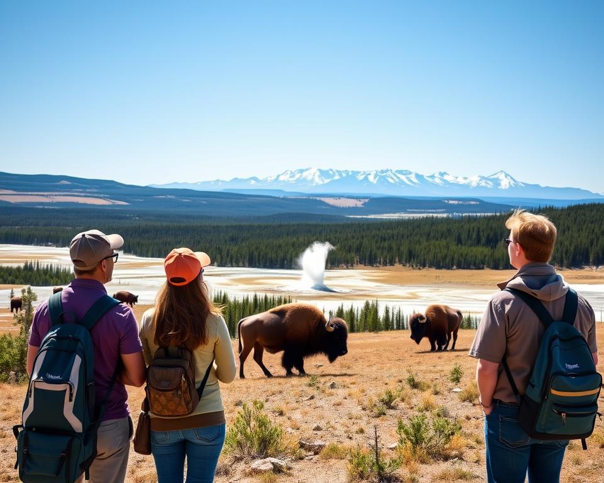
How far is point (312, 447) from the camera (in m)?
7.387
